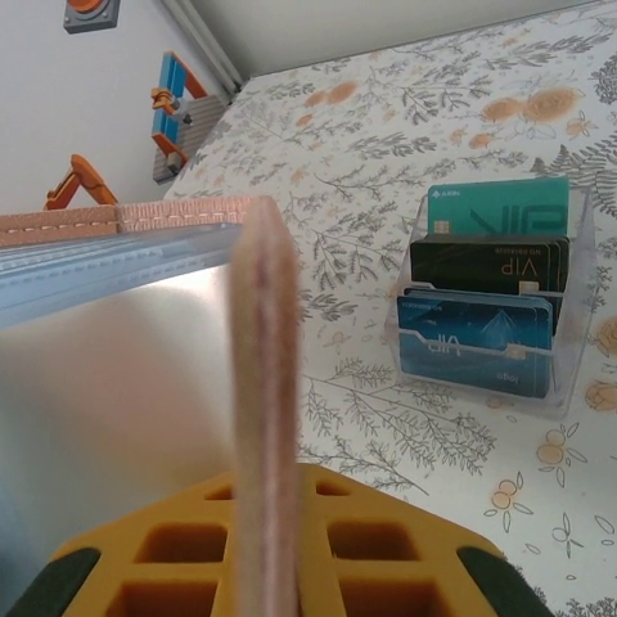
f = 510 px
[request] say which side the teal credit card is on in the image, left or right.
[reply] Right
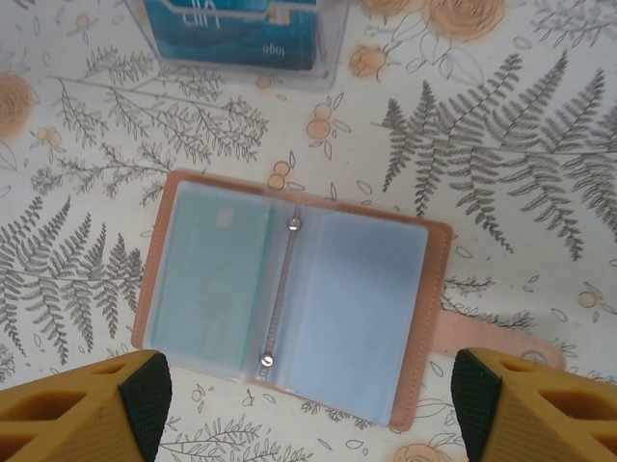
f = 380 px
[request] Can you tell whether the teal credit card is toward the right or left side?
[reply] Left
